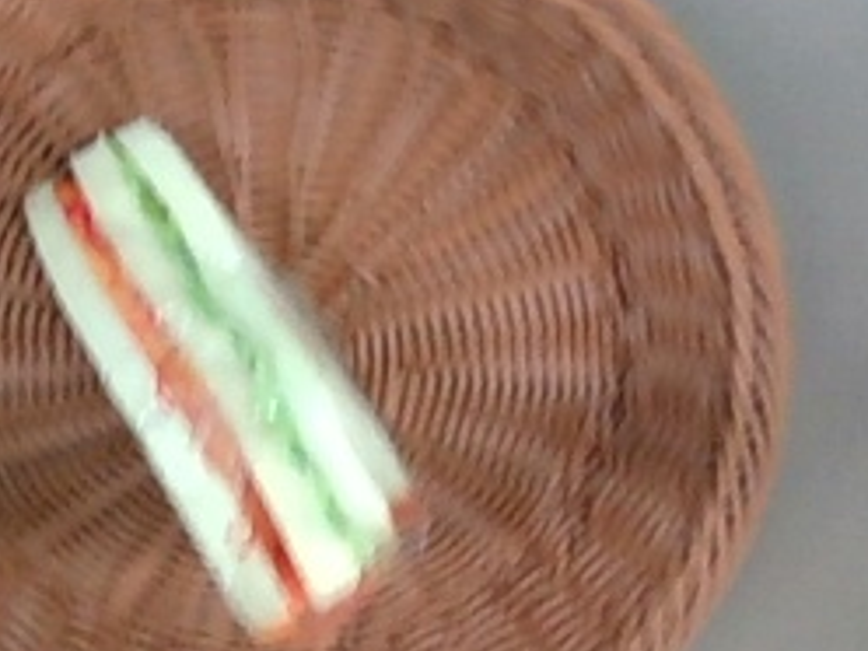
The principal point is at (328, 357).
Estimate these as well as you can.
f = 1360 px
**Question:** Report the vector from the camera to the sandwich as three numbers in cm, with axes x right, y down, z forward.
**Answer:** (-2.7, 0.5, 34.5)

